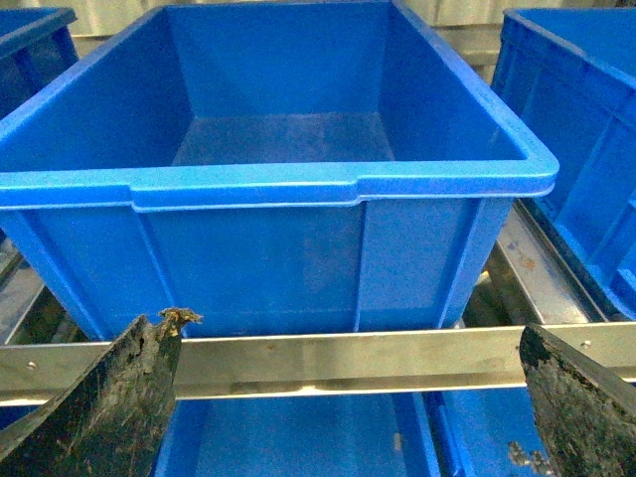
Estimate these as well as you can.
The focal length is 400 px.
the bare box seen at (343, 183) range from camera (centimetres) = 20
additional distance the point at (604, 220) beyond the point at (124, 241) (centimetres) = 12
the point at (256, 269) ↔ the bare box seen at (343, 183) distance (centimetres) = 9
depth to the point at (272, 148) (centimetres) = 58
viewer distance to the point at (256, 269) (centimetres) = 26
the point at (109, 315) vs the point at (172, 338) nearer camera = point at (172, 338)
